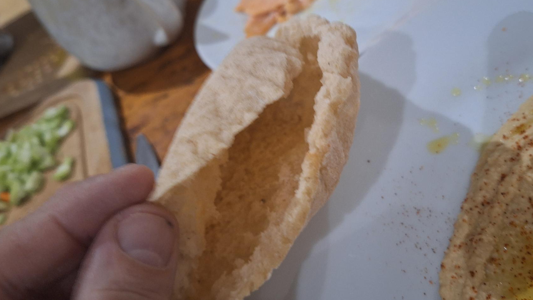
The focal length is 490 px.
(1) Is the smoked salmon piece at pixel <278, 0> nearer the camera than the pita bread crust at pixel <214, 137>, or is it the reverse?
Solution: The pita bread crust.
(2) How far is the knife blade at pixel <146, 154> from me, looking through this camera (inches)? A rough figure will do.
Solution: About 12 in.
